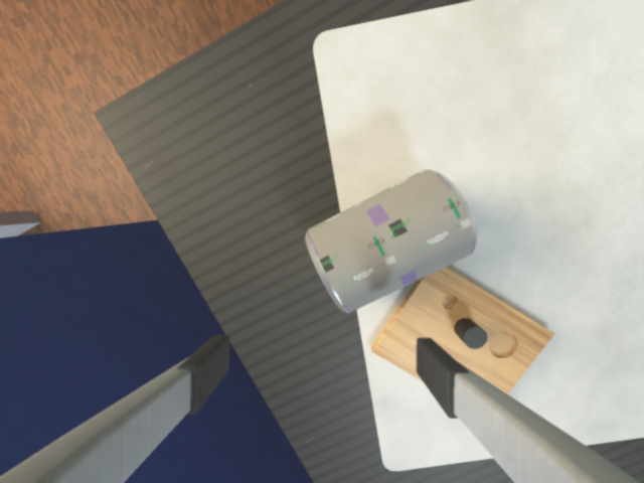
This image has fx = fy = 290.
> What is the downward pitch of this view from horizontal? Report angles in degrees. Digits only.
82
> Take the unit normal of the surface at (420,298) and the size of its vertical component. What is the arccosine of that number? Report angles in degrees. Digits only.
0
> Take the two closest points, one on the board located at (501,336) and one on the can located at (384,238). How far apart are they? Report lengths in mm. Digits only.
13
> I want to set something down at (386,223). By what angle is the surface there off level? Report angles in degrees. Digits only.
29
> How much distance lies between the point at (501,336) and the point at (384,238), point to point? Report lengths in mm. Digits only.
175
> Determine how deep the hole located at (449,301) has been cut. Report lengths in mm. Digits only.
4
